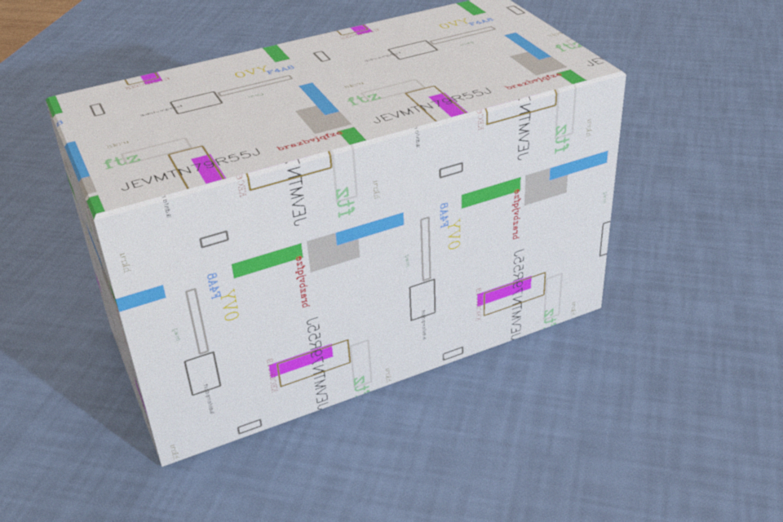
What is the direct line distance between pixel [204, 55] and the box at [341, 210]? 0.247 metres
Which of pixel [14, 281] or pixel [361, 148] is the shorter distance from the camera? pixel [361, 148]
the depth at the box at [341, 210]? 0.229 metres
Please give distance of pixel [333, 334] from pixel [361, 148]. 0.053 metres
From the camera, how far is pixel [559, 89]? 0.239 metres
